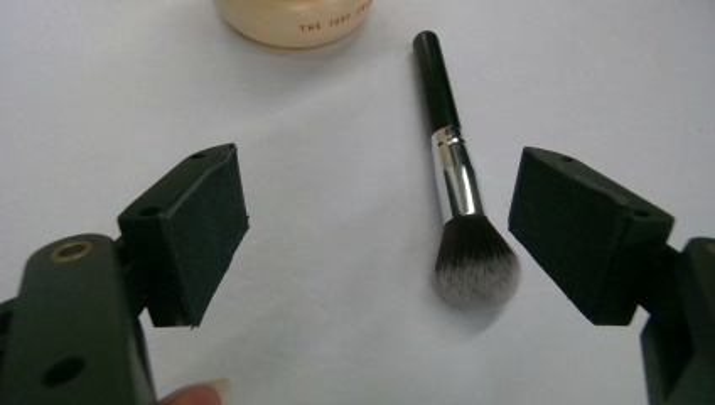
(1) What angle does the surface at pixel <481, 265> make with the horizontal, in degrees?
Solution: 12 degrees
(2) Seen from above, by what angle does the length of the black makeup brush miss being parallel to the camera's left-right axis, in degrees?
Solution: 87 degrees
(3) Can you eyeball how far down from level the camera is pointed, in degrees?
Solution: 62 degrees
